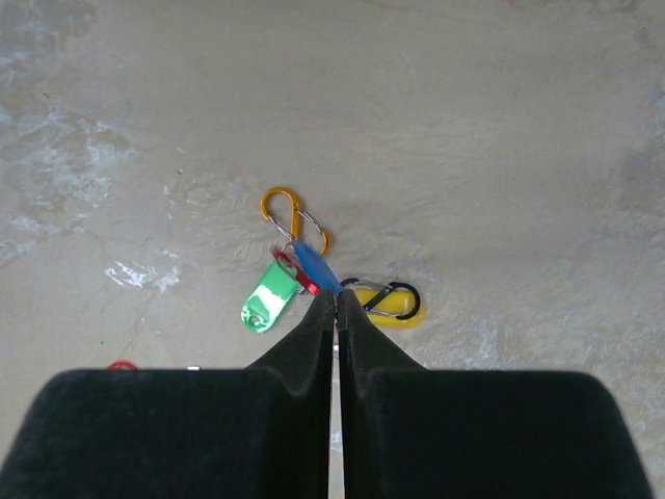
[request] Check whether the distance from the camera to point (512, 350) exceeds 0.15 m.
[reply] yes
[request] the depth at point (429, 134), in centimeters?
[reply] around 24.8 cm
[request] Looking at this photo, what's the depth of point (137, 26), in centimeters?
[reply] around 24.7 cm
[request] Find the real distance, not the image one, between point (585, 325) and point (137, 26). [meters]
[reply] around 0.332 m
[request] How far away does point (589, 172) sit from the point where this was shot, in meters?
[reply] around 0.249 m
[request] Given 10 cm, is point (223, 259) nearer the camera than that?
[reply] no
